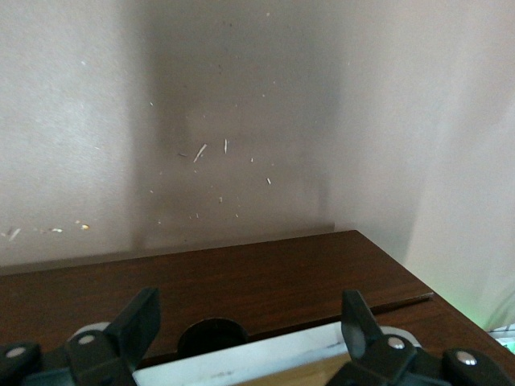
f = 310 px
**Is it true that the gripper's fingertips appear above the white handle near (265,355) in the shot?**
yes

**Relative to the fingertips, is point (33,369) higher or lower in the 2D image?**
lower

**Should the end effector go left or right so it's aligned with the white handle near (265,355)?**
right

